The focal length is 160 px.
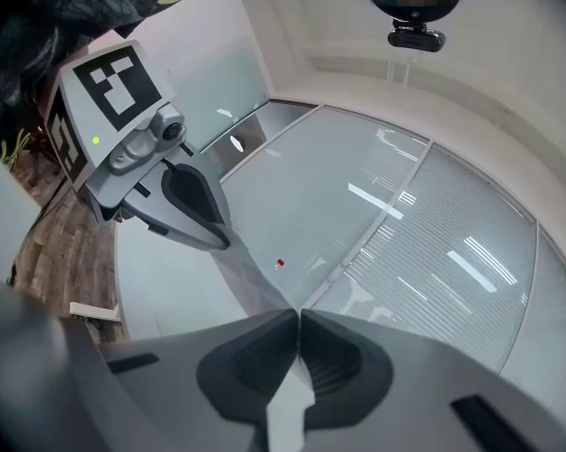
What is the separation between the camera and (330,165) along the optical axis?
93.6cm

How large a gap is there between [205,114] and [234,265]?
201.3 centimetres

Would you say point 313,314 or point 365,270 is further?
point 365,270

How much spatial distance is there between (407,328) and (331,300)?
1.130 ft

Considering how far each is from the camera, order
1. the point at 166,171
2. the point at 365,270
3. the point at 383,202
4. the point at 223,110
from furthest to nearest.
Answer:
the point at 223,110, the point at 383,202, the point at 365,270, the point at 166,171

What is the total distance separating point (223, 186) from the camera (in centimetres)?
116.2

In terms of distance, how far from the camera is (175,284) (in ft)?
2.831

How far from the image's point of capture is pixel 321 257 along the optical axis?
71.5cm

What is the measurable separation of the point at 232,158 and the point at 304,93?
1.097 metres

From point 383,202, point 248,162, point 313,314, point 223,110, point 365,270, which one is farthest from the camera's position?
point 223,110

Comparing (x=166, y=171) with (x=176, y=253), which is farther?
(x=176, y=253)

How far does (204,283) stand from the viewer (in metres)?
0.802

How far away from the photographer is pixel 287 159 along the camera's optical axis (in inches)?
42.41

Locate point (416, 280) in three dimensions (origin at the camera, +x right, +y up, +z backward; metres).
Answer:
(0.567, -0.232, -0.517)

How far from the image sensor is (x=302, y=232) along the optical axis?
80.2 centimetres

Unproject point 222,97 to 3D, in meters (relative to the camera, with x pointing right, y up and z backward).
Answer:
(-0.699, 1.441, -1.479)

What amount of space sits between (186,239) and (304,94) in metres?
2.035

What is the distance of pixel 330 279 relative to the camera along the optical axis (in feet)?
2.088

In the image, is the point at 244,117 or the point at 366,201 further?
the point at 244,117

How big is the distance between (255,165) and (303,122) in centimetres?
59.3

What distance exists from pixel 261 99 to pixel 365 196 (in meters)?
1.911

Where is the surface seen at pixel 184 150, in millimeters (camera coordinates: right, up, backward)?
(-105, 81, -149)

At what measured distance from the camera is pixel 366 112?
3.489ft
